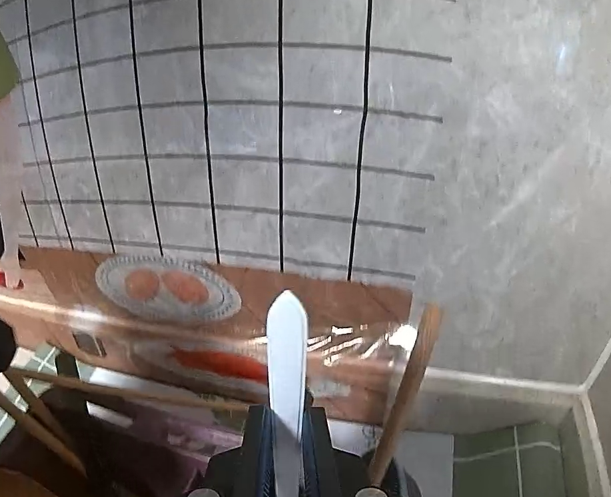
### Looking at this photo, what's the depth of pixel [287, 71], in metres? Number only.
0.186

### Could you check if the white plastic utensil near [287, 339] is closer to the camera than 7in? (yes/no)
Yes

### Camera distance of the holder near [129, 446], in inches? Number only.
6.2

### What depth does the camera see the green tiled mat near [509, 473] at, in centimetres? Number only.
21.9

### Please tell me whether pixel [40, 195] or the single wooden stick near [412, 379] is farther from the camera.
pixel [40, 195]

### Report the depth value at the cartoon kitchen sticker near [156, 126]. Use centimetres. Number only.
21.3

